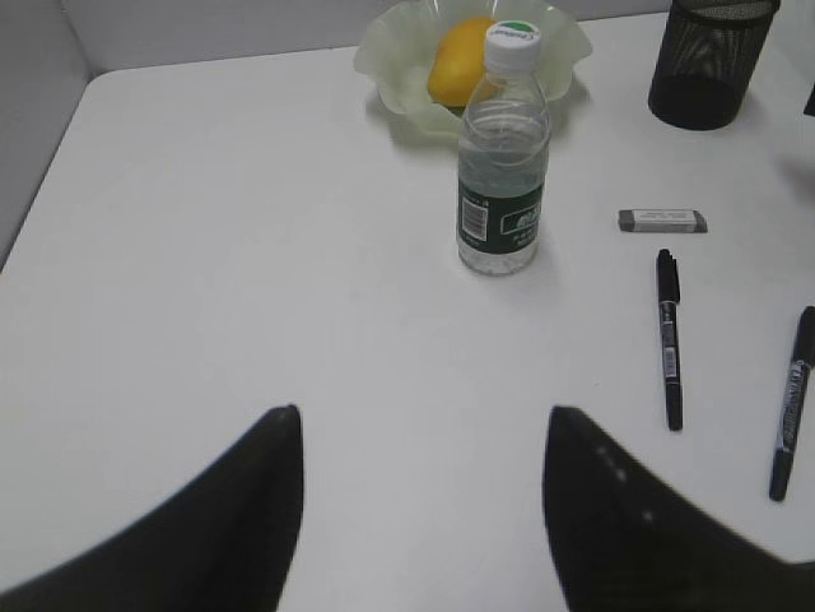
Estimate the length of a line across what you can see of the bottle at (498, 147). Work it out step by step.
True span: about 5.3 cm
Opposite edges: (458, 144), (546, 152)
Apparent span = sqrt((546 - 458)^2 + (152 - 144)^2) = 88 px
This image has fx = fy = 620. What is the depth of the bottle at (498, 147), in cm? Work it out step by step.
Depth = focal length * true span / apparent span = 620 * 5.3 / 88 = 37.3 cm
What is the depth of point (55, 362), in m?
0.43
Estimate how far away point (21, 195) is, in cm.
52.7
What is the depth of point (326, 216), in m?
0.51
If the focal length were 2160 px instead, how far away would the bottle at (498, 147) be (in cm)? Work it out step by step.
Depth = focal length * true span / apparent span = 2160 * 5.3 / 88 = 130.1 cm
